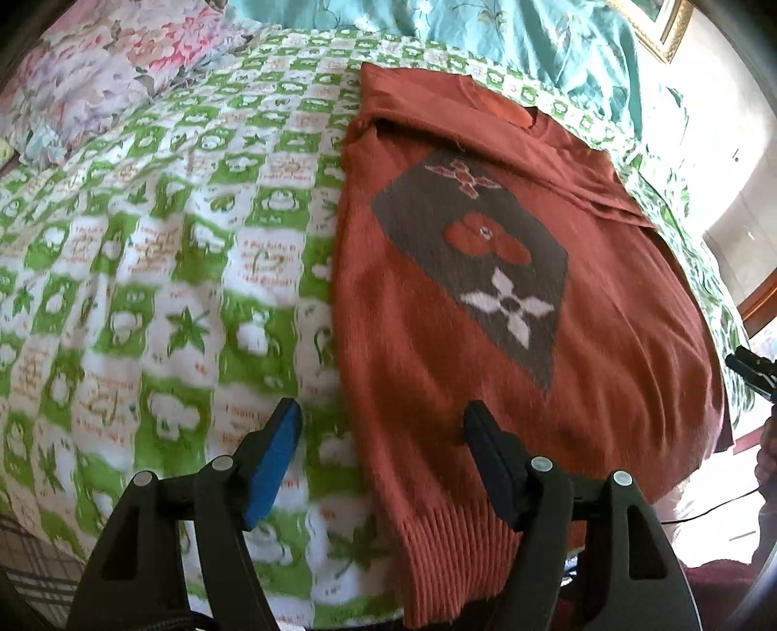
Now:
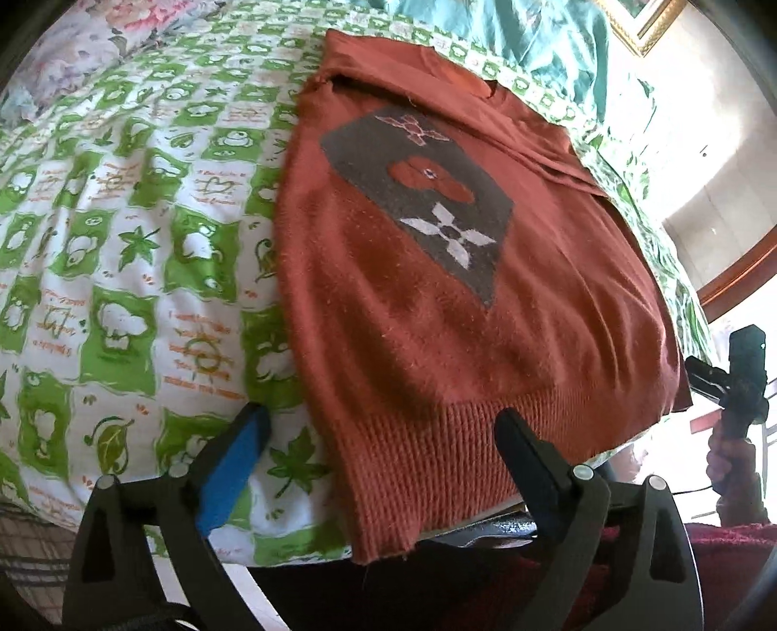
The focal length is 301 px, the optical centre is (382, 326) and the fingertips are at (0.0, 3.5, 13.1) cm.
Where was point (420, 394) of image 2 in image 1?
[480, 487]
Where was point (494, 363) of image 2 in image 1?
[549, 449]
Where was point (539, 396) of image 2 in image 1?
[588, 472]
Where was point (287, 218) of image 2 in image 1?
[346, 305]
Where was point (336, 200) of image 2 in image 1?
[394, 280]
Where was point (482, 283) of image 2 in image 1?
[542, 363]
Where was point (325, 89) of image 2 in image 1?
[369, 137]
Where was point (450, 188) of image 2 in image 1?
[506, 248]
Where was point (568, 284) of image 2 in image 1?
[622, 343]
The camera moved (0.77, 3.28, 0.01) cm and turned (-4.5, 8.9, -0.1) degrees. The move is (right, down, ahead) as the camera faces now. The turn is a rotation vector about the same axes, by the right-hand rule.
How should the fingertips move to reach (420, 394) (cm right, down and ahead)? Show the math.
Match in image 1: (480, 487)
Lens distortion: too large to triangulate
Depth ≈ 12.5 cm
Right of the camera = (x - centre x) × depth / focal length = (420 - 382) × 12.5 / 301 = 1.6 cm
Down from the camera = (y - centre y) × depth / focal length = (394 - 326) × 12.5 / 301 = 2.8 cm
From the fingertips = (right, down, depth) - fingertips = (1.6, 2.8, 12.5) - (0.0, 3.5, 13.1) = (1.6, -0.7, -0.6) cm
Between the fingers? yes
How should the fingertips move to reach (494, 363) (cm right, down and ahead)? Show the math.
Match in image 1: (549, 449)
Lens distortion: too large to triangulate
Depth ≈ 14.8 cm
Right of the camera ≈ 5.8 cm
Down from the camera ≈ 1.9 cm
From the fingertips = (right, down, depth) - fingertips = (5.8, 1.9, 14.8) - (0.0, 3.5, 13.1) = (5.8, -1.6, 1.7) cm
Between the fingers? no
